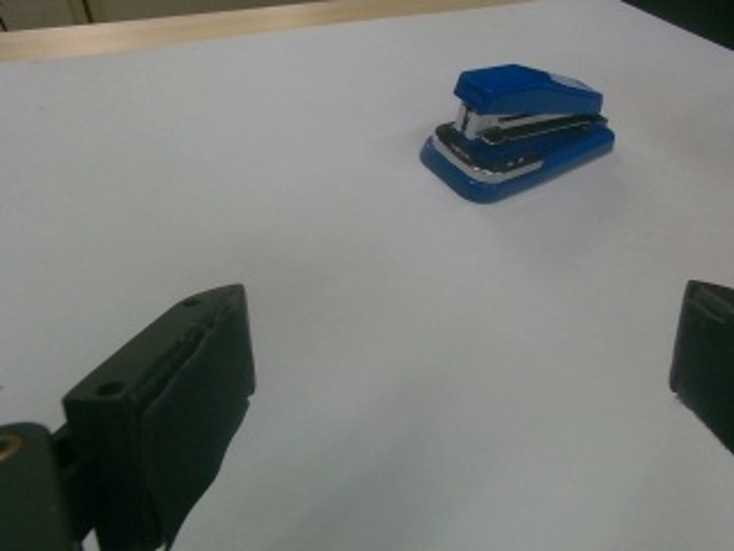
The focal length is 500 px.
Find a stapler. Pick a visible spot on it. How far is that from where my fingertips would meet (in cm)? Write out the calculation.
Where the fingertips would meet: pixel (455, 308), depth ≈ 11.4 cm
Stapler: pixel (528, 129), depth ≈ 28.0 cm
Ahead = object depth − fingertip depth = 28.0 − 11.4 = 16.6 cm
Right of the fingertips ≈ 5.5 cm
Down from the fingertips ≈ -9.0 cm
Total distance = √(ahead² + right² + down²) = √(16.6² + 5.5² + (-9.0)²) = 19.7 cm
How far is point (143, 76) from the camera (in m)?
0.298
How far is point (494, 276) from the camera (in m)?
0.232
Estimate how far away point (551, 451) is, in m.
0.176
